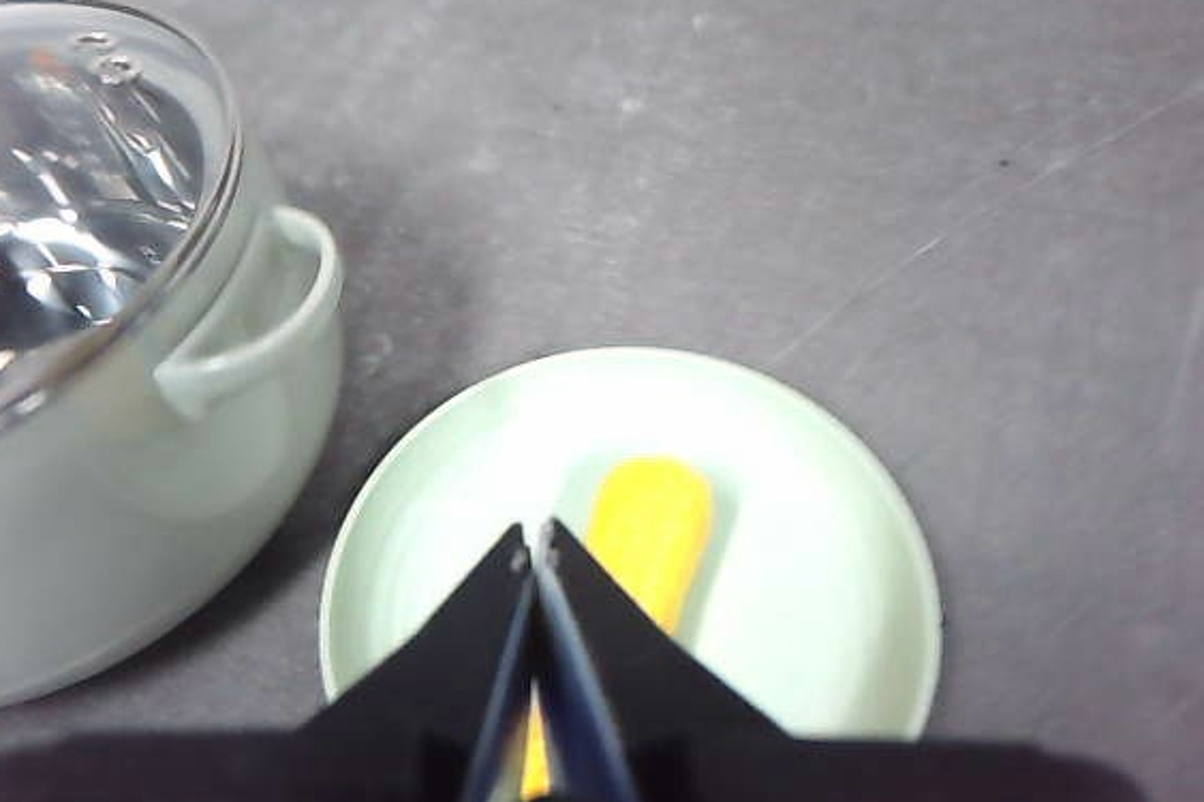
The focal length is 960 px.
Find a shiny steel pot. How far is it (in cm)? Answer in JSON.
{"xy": [95, 351], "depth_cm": 25.9}
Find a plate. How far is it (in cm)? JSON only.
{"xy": [811, 604], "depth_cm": 32.9}
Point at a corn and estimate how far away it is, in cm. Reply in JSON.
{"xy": [655, 503], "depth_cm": 32.0}
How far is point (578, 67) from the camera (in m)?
0.55
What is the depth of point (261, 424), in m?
0.31
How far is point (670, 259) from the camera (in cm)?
44.8
